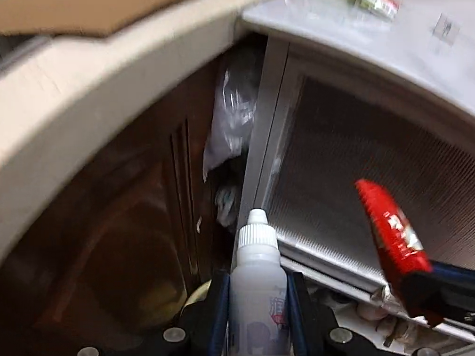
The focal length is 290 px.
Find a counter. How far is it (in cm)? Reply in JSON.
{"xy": [32, 104], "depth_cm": 9.7}
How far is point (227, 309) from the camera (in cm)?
10.6
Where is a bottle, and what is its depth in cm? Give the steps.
Location: (257, 283)
Opposite edges: (229, 289), (286, 291)
Apparent span = √((286 - 229)² + (291 - 289)²) = 57 px
True span ≈ 2.2 cm
Depth = focal length · true span / apparent span = 290 · 2.2 / 57 = 11.2 cm
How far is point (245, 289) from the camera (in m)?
0.108
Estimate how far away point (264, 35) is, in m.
0.215
